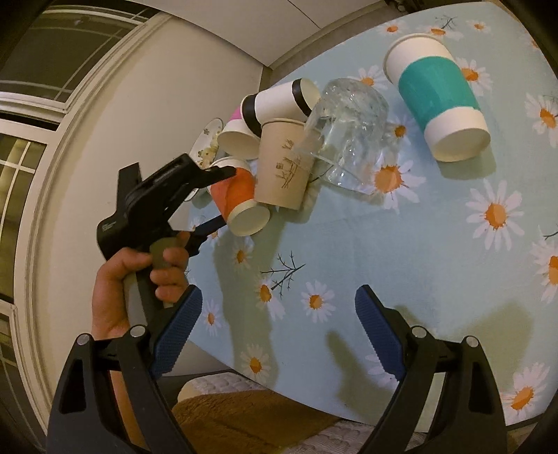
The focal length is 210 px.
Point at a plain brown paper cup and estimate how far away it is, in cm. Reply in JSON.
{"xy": [283, 170], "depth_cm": 20.1}
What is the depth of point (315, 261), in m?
0.212
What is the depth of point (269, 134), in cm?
20.3
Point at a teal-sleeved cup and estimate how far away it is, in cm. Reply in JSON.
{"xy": [421, 87], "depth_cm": 9.7}
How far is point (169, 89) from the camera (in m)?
0.748
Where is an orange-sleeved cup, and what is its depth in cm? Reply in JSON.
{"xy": [244, 216], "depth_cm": 24.7}
